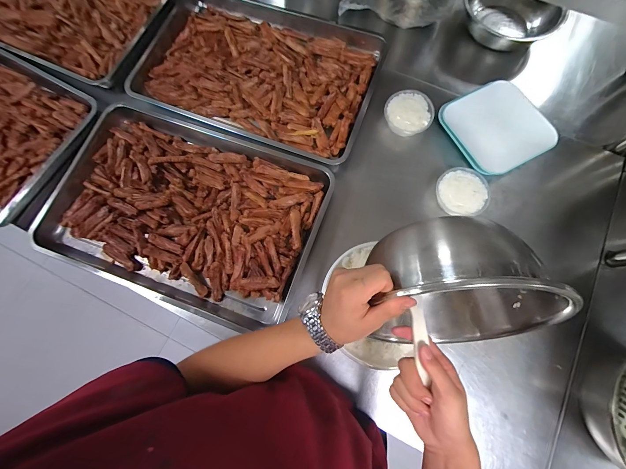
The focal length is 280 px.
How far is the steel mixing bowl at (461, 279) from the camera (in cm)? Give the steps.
Endpoints: (371, 304), (554, 281)
Physical size ≈ 29.4 cm
Size in pixels = sqrt((554 - 371)^2 + (304 - 281)^2) = 184 px
Distance from the camera = focal length * physical size / size in pixels = 280 * 29.4 / 184 = 44.7 cm
